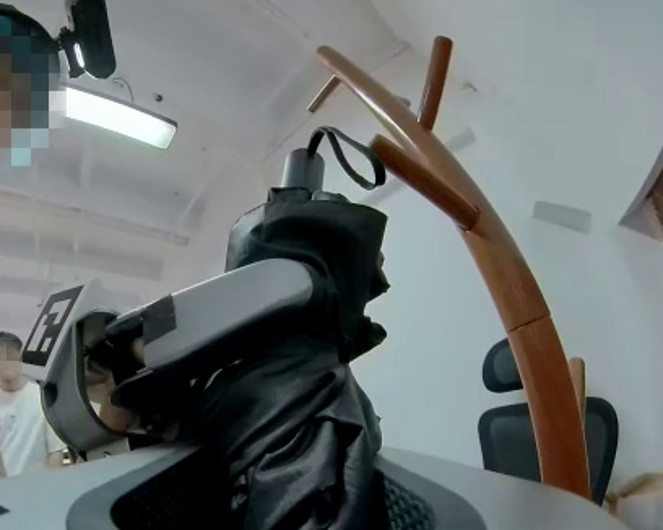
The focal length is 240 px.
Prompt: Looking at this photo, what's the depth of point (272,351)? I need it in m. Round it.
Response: 0.09 meters from the camera.

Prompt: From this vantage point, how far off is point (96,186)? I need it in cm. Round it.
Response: Approximately 175 centimeters.

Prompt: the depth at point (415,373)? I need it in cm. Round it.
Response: 98 centimeters or so.

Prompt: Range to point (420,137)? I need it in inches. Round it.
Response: I'd estimate 8 inches.

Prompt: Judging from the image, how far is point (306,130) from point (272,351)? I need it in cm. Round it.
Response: Somewhere around 207 centimeters.

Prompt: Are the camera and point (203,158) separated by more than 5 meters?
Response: No.

